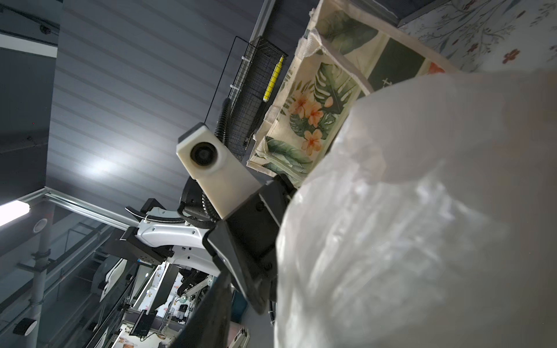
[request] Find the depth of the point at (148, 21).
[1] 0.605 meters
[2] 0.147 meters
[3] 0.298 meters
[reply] [1]
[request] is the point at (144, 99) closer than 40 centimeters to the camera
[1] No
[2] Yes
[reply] [1]
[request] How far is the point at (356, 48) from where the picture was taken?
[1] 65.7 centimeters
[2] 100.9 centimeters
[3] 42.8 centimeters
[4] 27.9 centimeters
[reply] [4]
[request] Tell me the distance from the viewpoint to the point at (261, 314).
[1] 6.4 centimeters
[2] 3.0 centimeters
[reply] [1]
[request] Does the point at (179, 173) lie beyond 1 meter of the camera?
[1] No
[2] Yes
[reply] [1]
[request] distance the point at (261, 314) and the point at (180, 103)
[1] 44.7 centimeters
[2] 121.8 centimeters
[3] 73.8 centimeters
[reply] [3]
